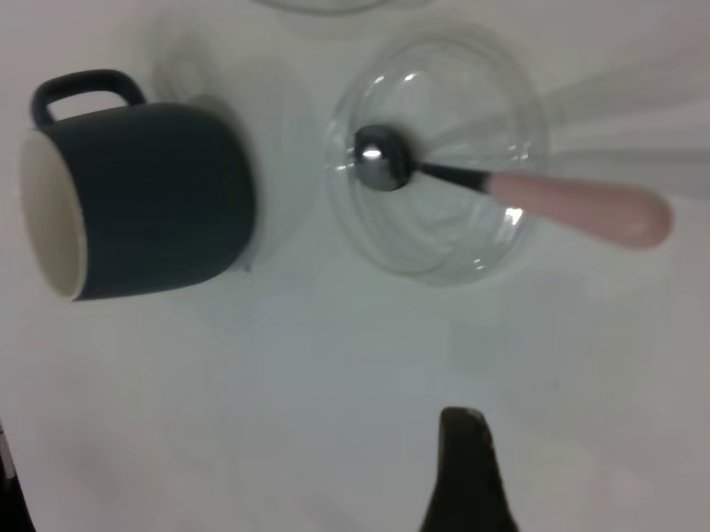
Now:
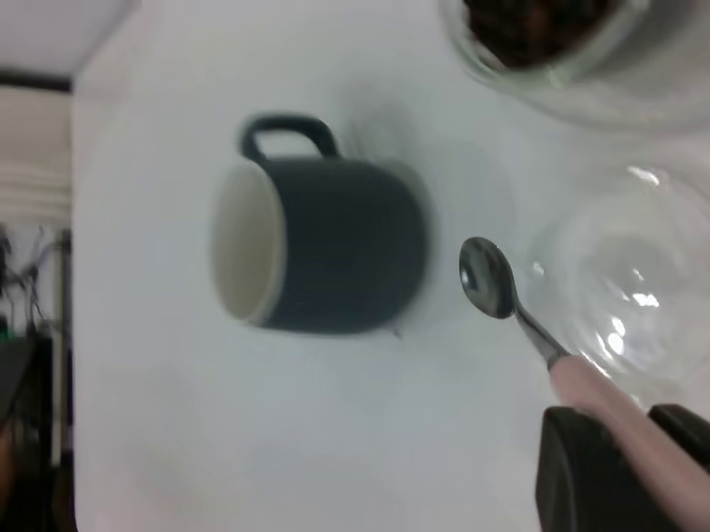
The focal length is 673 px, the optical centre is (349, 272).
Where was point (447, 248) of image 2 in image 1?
[269, 172]
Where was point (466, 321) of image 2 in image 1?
[303, 240]
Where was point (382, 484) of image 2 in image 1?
[277, 419]
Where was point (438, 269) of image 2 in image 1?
[268, 196]
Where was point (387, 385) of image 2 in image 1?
[257, 322]
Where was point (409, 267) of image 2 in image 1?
[238, 200]
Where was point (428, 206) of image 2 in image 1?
[243, 134]
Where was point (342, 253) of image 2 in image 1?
[154, 201]
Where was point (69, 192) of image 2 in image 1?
out of view
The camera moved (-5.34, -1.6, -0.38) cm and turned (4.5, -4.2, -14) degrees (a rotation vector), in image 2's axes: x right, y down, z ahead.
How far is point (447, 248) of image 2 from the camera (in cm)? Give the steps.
In image 1: (269, 172)
Lens distortion: small
Corrected for the turn = (269, 172) rotated by (-4.5, 4.2, 14) degrees = (338, 215)
Parallax in x = 338 - 447 = -109 px
Pixels from centre = 338 - 349 = -11 px
Depth = (focal length * move right - pixels from centre * move ahead) / parallax = (673 * (-5.34) - (-11) * (-0.38)) / (-109) = (-3593.82 - 4.18) / (-109) = -3598 / (-109) = 33.0 cm
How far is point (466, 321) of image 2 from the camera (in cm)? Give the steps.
In image 1: (303, 240)
Lens distortion: small
Corrected for the turn = (303, 240) rotated by (-4.5, 4.2, 14) degrees = (355, 288)
Parallax in x = 355 - 466 = -111 px
Pixels from centre = 355 - 349 = 6 px
Depth = (focal length * move right - pixels from centre * move ahead) / parallax = (673 * (-5.34) - 6 * (-0.38)) / (-111) = (-3593.82 - (-2.28)) / (-111) = -3591.54 / (-111) = 32.4 cm
